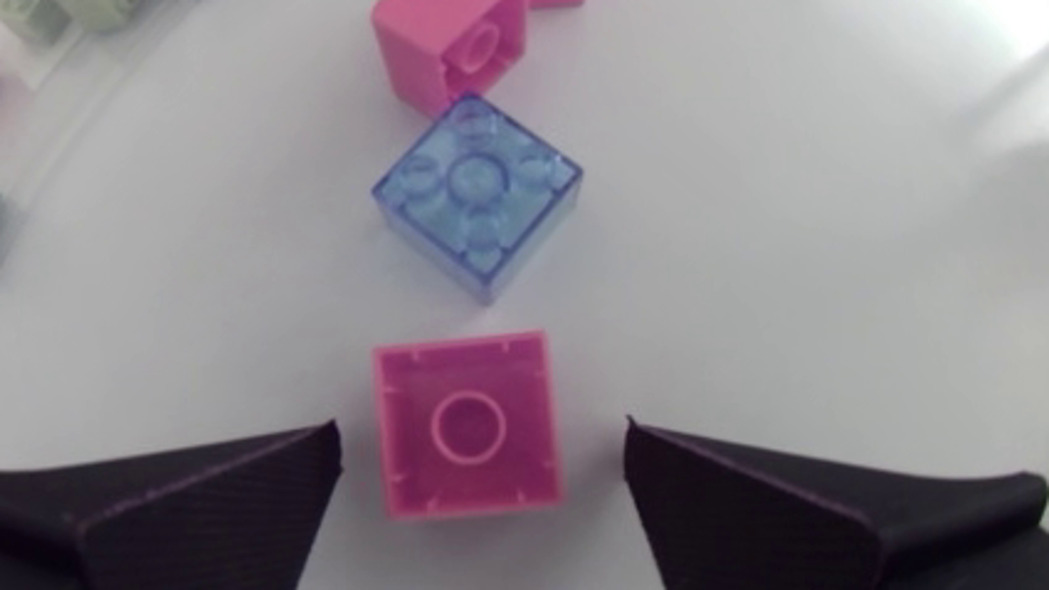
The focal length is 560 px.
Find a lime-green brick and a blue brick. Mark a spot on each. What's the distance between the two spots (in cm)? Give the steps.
Lime-green brick: pixel (104, 3), depth ≈ 13.8 cm
Blue brick: pixel (480, 188), depth ≈ 11.0 cm
Difference across the image ≈ 14.7 cm
Depth difference = 13.8 - 11.0 = 2.8 cm
Total distance = √(difference across the image² + depth difference²) = √(14.7² + 2.8²) = 15.0 cm
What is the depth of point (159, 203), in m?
0.133
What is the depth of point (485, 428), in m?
0.100
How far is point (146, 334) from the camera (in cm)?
12.5
